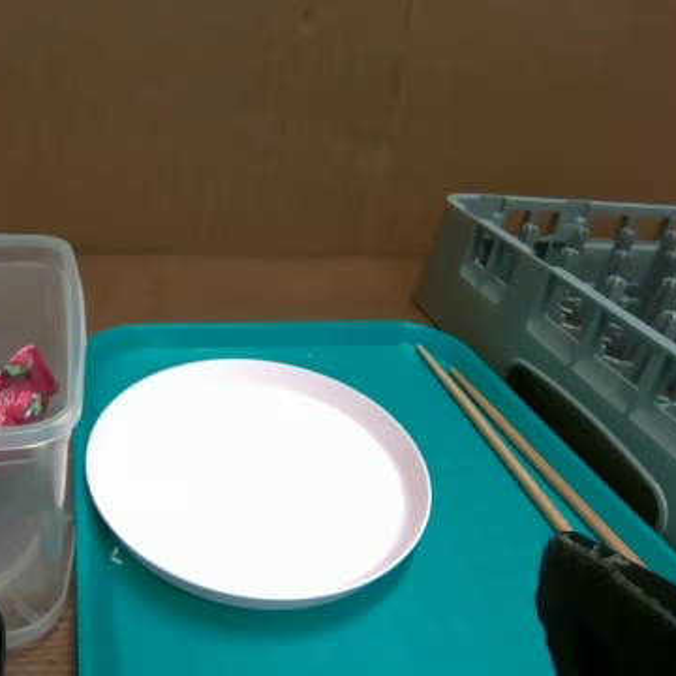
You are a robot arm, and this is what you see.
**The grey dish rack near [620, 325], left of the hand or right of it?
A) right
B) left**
A

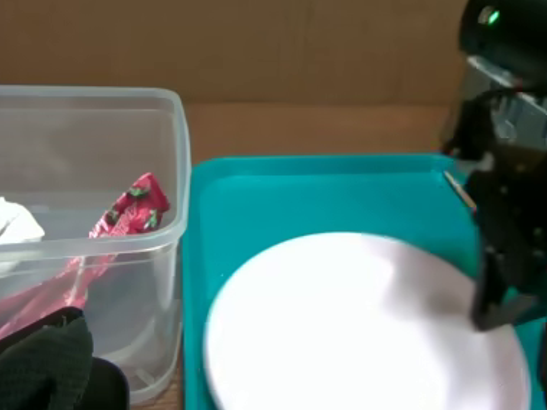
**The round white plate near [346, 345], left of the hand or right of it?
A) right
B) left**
A

